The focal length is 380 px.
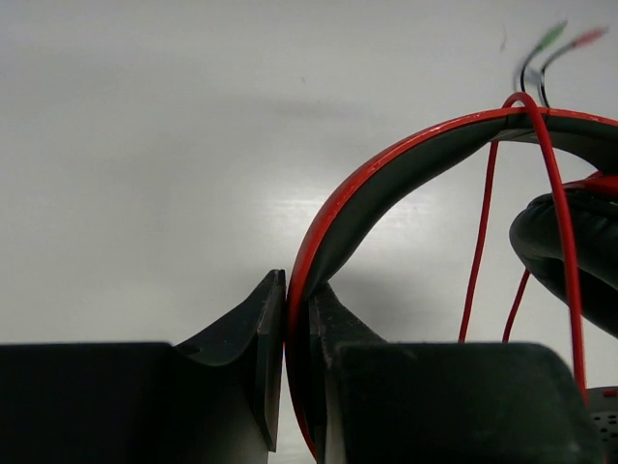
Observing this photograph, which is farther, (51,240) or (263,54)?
(263,54)

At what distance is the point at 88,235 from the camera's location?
26.8 centimetres

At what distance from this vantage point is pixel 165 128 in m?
0.290

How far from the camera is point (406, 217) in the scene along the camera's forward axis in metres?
0.314

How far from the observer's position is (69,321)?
257 mm

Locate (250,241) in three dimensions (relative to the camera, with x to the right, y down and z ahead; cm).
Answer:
(-4.7, 0.3, 28.8)

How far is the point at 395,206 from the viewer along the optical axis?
314 millimetres

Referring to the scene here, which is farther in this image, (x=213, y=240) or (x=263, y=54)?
(x=263, y=54)

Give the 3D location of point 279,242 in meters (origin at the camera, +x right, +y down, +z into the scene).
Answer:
(-0.025, 0.004, 0.292)

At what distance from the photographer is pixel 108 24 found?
0.295 m

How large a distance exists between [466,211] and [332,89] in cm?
15.6

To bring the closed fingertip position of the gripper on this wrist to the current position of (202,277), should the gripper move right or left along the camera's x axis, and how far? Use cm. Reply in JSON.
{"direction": "left", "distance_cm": 7.5}

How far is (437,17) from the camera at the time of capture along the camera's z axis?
355 mm

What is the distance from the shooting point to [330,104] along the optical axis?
319 millimetres

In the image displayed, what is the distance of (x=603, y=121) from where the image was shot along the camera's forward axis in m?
0.129

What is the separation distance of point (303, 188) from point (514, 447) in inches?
11.03

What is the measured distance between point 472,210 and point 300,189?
0.497 ft

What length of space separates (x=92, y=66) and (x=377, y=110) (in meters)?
0.230

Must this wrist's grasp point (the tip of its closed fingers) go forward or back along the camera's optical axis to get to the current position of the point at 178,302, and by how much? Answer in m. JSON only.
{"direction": "forward", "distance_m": 0.122}

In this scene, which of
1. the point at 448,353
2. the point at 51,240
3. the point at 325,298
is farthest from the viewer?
the point at 51,240

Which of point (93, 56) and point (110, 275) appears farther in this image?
point (93, 56)

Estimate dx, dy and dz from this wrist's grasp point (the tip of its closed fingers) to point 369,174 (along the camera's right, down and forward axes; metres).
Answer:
(0.024, -0.036, -0.030)

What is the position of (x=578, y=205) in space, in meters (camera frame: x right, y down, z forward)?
(0.099, -0.012, 0.138)

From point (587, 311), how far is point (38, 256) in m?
0.323

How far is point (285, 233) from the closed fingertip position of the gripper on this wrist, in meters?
0.147

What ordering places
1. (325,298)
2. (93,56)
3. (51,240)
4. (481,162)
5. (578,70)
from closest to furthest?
1. (325,298)
2. (51,240)
3. (93,56)
4. (481,162)
5. (578,70)

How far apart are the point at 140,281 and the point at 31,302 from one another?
7.1cm
